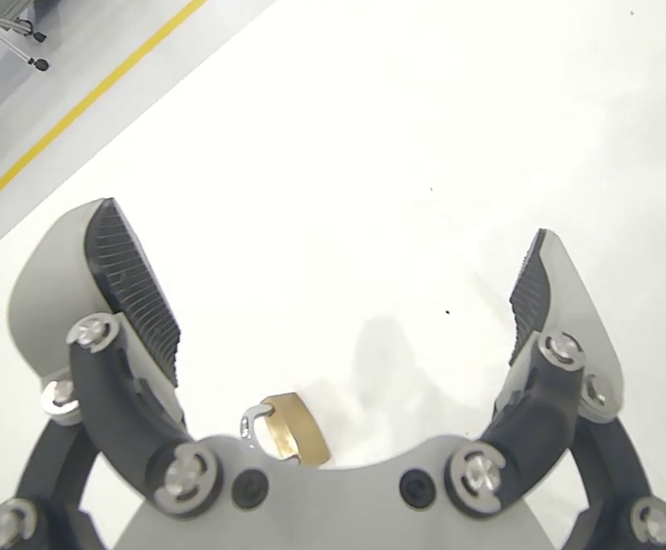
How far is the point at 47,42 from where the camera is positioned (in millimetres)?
2337

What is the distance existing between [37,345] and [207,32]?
77.88 inches

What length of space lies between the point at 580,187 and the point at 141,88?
6.660ft

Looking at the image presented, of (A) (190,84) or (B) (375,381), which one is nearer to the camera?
(B) (375,381)

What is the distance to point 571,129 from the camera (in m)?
0.234

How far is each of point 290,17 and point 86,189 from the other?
0.906 feet

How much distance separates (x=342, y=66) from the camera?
0.317 metres

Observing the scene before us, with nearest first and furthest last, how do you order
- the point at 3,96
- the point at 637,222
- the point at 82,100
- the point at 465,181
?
the point at 637,222 < the point at 465,181 < the point at 82,100 < the point at 3,96

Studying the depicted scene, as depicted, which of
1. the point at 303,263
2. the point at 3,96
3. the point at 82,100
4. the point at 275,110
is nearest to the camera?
the point at 303,263

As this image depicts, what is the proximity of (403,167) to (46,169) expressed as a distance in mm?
2284

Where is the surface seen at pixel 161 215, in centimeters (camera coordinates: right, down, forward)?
(-15.6, -5.4, 36.0)

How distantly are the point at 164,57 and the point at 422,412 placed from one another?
2037mm

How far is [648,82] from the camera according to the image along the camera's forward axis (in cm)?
22.0

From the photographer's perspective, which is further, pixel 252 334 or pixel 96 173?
pixel 96 173

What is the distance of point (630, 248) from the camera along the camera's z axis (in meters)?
0.209

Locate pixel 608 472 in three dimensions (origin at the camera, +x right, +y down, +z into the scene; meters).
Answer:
(0.051, 0.037, 0.075)

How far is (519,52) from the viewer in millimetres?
258

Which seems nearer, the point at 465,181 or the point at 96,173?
the point at 465,181

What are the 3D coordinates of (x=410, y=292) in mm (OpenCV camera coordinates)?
(49, 11, 256)

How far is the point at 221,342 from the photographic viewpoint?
30.5 centimetres

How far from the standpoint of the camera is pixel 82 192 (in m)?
0.413

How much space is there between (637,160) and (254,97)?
0.982ft

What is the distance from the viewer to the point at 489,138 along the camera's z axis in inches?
10.01
